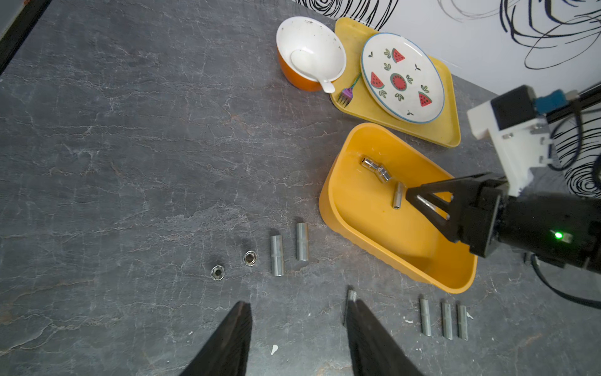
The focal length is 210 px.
Input: Are my finger tips less than 20 cm off from the fork at (346, 96)? Return a boolean.
Output: False
